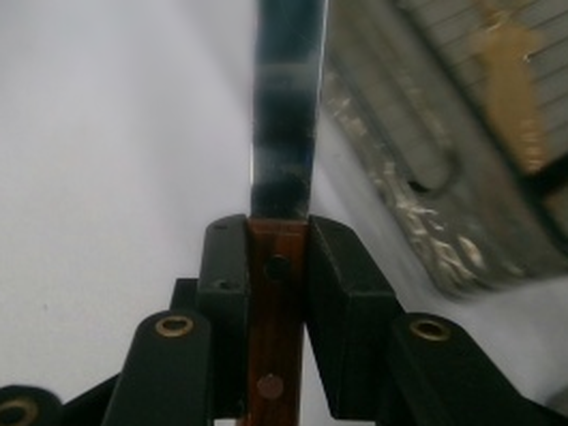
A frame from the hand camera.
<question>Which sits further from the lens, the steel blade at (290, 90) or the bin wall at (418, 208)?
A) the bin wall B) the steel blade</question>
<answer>A) the bin wall</answer>
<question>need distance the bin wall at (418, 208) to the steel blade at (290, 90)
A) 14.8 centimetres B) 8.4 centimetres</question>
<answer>B) 8.4 centimetres</answer>
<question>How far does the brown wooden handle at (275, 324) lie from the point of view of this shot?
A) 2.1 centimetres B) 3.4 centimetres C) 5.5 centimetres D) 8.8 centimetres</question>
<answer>D) 8.8 centimetres</answer>
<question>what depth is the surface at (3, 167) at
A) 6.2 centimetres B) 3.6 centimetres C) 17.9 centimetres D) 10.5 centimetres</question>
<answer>C) 17.9 centimetres</answer>
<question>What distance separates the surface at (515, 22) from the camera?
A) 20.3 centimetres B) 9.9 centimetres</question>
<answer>A) 20.3 centimetres</answer>
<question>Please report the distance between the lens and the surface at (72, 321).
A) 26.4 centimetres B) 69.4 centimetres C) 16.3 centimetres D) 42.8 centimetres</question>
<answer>C) 16.3 centimetres</answer>
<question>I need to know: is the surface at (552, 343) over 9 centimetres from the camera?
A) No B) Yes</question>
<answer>B) Yes</answer>
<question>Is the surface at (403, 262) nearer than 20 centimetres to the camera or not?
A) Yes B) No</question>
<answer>A) Yes</answer>
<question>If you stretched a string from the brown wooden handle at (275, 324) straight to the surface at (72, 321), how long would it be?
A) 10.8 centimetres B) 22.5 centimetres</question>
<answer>A) 10.8 centimetres</answer>
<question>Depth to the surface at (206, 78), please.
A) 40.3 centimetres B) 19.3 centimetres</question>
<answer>B) 19.3 centimetres</answer>
